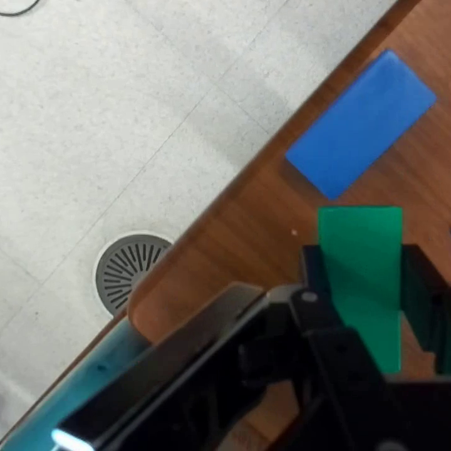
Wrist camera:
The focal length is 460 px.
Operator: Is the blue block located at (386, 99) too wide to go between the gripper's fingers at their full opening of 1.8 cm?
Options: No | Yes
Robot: Yes
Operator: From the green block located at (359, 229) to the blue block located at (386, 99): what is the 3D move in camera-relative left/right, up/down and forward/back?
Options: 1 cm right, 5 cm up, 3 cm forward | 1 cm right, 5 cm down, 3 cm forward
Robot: 1 cm right, 5 cm up, 3 cm forward
